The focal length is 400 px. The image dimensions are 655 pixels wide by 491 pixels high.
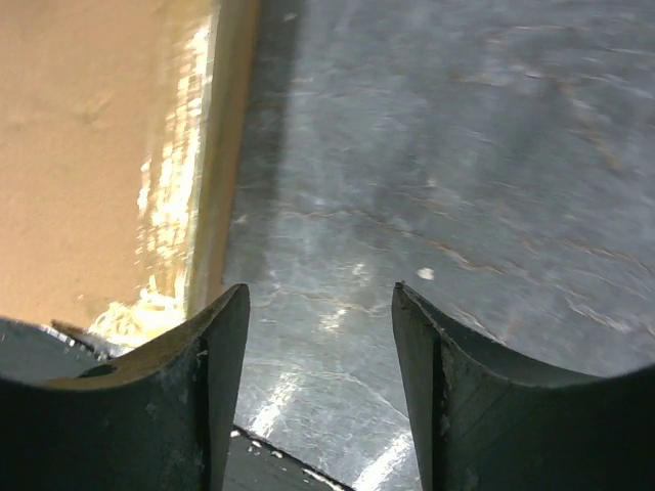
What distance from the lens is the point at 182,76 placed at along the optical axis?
0.136m

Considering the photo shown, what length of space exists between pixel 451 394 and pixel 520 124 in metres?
0.139

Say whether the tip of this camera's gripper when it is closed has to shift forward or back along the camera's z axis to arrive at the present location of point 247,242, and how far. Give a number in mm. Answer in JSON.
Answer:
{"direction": "forward", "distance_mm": 61}

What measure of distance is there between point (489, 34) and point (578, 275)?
0.121 metres

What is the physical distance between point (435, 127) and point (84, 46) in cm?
14.1

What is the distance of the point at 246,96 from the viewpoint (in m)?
0.180

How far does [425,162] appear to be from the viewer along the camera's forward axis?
0.612 ft

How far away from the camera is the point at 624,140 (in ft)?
0.570

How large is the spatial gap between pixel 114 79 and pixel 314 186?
9.4 centimetres

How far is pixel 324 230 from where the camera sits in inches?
8.00

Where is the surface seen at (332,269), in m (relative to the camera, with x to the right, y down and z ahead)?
(0.003, 0.012, 0.209)

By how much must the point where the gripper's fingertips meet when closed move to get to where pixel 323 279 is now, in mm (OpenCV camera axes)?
(1, 0, 63)

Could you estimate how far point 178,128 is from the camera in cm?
14.2

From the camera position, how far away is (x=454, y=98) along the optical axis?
176mm

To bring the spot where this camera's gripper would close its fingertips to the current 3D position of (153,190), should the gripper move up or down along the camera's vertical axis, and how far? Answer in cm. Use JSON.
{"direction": "up", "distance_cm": 3.9}

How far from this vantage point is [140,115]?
142 millimetres

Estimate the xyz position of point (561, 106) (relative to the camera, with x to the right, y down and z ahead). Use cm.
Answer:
(10.2, -6.1, 17.2)

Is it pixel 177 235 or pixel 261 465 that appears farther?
pixel 261 465

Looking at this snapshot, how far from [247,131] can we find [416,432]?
0.148 metres

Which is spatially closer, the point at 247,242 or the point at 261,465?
the point at 247,242

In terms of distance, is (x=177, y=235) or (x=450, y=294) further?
(x=450, y=294)

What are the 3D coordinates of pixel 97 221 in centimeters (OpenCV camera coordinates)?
(-9.0, -1.0, 15.7)

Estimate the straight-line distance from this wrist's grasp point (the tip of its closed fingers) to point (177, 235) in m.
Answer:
0.060

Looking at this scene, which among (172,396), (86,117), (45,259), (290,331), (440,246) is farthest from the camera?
(290,331)

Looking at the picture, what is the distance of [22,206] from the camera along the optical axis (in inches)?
6.27

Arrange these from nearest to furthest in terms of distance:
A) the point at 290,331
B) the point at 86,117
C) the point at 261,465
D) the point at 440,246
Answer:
the point at 86,117
the point at 440,246
the point at 290,331
the point at 261,465

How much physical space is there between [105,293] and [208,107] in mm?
89
